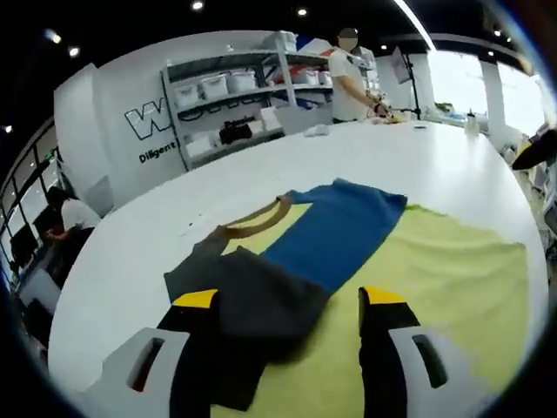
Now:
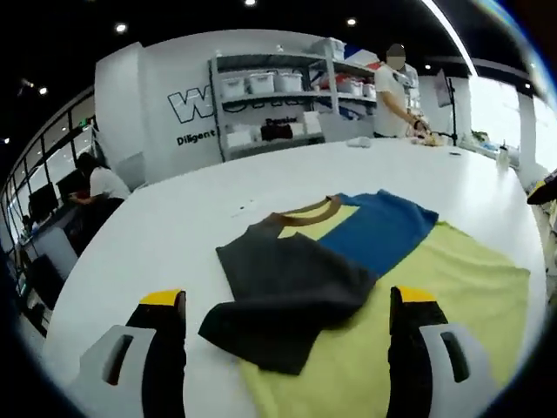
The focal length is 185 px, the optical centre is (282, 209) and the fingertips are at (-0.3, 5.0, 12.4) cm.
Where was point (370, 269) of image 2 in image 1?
[321, 283]
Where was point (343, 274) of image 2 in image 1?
[288, 293]
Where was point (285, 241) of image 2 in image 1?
[226, 259]
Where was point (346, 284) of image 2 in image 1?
[292, 305]
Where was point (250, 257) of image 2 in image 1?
[193, 281]
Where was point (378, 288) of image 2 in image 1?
[335, 302]
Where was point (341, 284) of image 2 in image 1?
[286, 305]
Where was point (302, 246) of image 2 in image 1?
[243, 262]
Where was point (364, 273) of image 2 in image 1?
[314, 289]
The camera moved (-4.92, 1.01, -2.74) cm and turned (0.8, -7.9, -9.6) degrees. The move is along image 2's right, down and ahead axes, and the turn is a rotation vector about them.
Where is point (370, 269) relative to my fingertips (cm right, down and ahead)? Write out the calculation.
In image 1: (321, 283)
Lens distortion: too large to triangulate
Depth ≈ 18.5 cm
Right of the camera ≈ 9.9 cm
Down from the camera ≈ 6.8 cm
From the fingertips = (right, down, depth) - fingertips = (9.9, 6.8, 18.5) - (-0.3, 5.0, 12.4) = (10.2, 1.8, 6.1) cm
Between the fingers? no
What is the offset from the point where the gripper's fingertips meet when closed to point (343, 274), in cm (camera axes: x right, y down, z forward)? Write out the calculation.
In image 1: (288, 293)
Lens distortion: too large to triangulate
Depth ≈ 17.4 cm
Right of the camera ≈ 6.2 cm
Down from the camera ≈ 6.7 cm
From the fingertips = (right, down, depth) - fingertips = (6.2, 6.7, 17.4) - (-0.3, 5.0, 12.4) = (6.5, 1.7, 5.0) cm
Between the fingers? no
